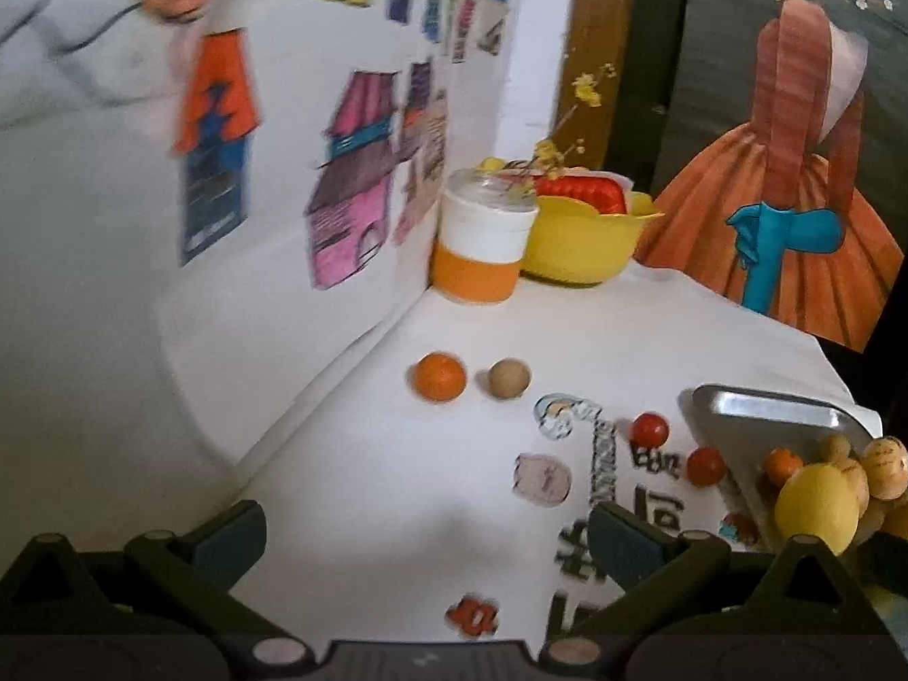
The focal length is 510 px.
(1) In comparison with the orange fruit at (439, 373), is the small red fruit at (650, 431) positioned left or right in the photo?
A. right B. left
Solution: A. right
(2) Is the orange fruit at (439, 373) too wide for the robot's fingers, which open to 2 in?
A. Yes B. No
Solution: B. No
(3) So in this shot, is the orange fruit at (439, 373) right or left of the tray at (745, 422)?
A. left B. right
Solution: A. left
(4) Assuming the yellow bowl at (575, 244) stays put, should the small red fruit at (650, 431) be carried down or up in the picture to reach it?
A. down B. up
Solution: B. up
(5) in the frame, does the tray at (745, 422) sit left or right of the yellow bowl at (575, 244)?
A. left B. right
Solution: B. right
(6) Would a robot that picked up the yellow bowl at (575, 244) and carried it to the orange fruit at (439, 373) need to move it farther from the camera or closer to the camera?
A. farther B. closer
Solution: B. closer
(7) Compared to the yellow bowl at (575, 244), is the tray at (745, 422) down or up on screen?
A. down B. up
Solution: A. down
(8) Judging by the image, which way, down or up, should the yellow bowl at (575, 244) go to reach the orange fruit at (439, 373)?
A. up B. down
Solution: B. down
